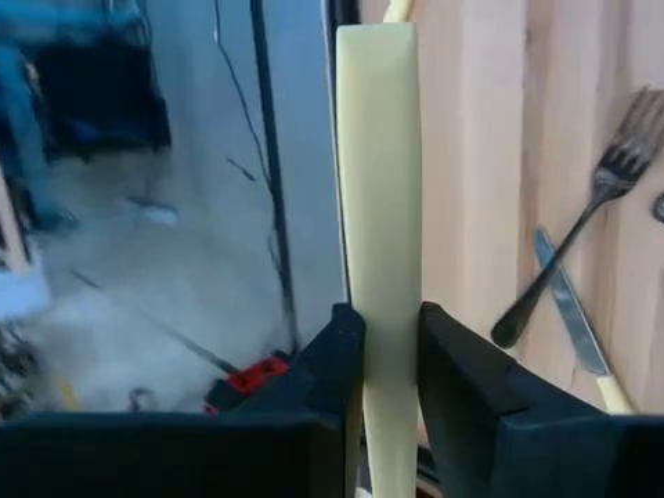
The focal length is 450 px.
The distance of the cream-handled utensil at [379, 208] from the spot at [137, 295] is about 10.6ft.
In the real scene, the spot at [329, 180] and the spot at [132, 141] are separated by 3.9ft, point to point.
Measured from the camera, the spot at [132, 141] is 7.1ft away.
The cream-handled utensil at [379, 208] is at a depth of 0.3ft.
